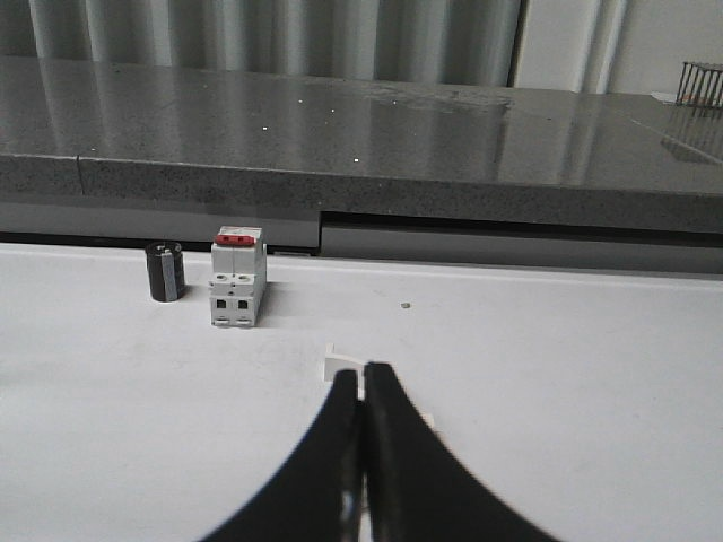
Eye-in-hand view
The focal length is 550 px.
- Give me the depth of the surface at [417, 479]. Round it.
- 7 centimetres.
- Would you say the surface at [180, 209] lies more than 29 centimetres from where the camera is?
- yes
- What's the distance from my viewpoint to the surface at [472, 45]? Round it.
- Approximately 125 centimetres.
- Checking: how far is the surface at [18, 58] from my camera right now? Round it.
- Estimated at 109 centimetres.
